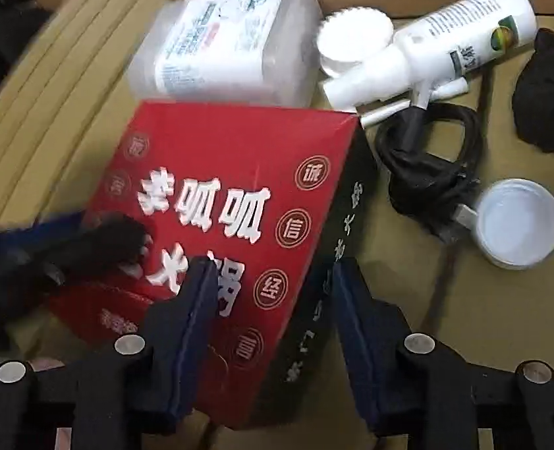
Estimate the camera's range to the red box at 228,178.
=> 0.138 metres
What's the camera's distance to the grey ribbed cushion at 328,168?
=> no grey ribbed cushion in this image
How far does the point at 316,374 lie from the point of view of this shot?
=> 0.133 metres
